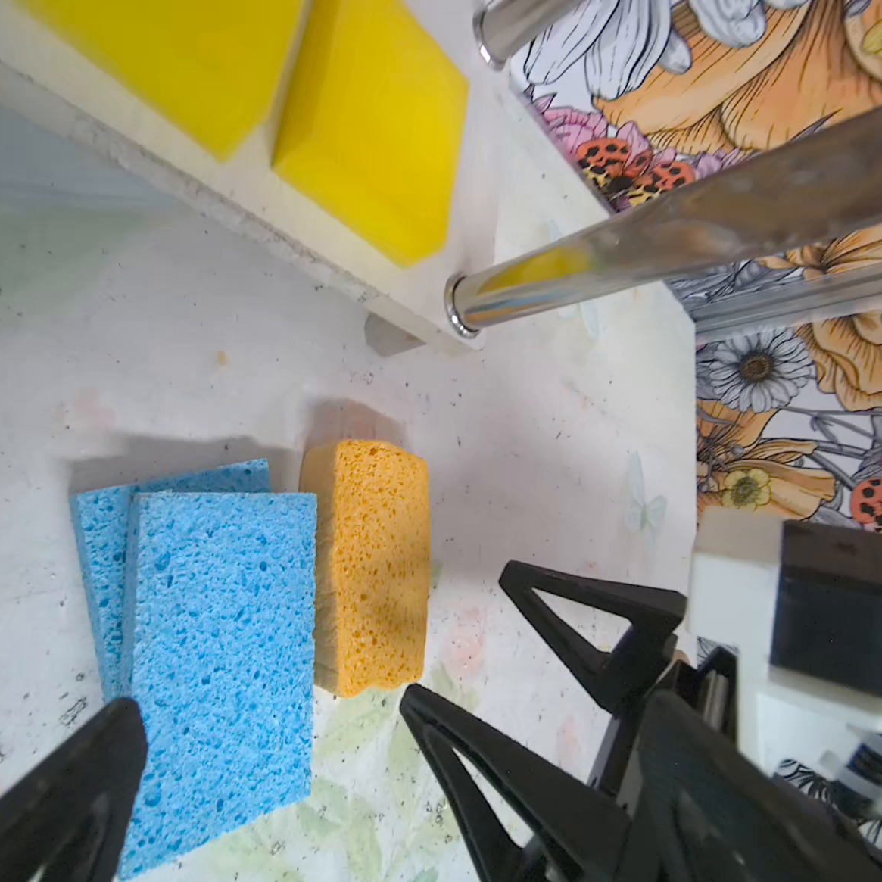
the blue sponge at column 219, row 556 grasp width (mm) ... 75
the blue sponge at column 219, row 556 z-depth (mm) ... 200
